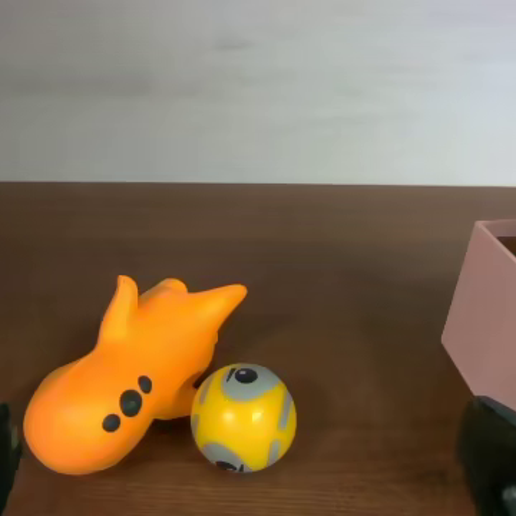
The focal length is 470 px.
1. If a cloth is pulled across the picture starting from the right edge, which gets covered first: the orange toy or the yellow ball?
The yellow ball
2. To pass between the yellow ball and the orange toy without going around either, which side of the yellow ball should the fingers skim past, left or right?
Left
